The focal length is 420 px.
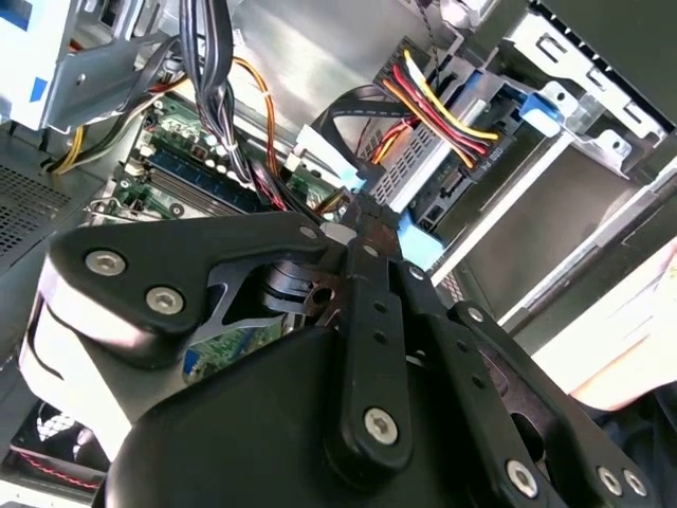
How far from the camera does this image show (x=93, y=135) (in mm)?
314

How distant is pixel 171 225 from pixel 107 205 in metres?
0.274

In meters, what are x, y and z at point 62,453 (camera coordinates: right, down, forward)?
(-0.197, 0.145, 0.299)

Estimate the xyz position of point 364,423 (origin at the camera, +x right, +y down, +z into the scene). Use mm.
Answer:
(4, 25, 62)

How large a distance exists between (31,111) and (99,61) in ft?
0.137

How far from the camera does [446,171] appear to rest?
0.649 feet

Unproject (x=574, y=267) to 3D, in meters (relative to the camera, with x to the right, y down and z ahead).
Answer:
(0.114, 0.007, 0.199)

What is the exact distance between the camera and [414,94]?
0.583 feet

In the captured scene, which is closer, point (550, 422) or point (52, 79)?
point (550, 422)

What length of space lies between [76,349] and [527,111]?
17.0 cm

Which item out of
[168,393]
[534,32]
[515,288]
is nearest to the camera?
[168,393]

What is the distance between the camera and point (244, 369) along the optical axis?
0.070m

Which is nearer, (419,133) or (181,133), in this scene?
(419,133)

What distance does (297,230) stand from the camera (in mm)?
113

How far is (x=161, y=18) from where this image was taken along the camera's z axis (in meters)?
0.235

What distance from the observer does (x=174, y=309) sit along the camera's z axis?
0.232ft

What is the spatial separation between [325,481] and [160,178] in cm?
30.1

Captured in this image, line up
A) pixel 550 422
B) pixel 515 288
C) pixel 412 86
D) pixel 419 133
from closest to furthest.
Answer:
1. pixel 550 422
2. pixel 412 86
3. pixel 419 133
4. pixel 515 288

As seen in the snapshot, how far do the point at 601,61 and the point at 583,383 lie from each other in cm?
46.3

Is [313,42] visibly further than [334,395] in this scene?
Yes

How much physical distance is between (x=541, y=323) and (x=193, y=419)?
0.195m

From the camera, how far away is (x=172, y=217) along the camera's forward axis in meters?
0.349

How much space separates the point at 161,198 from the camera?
339 millimetres
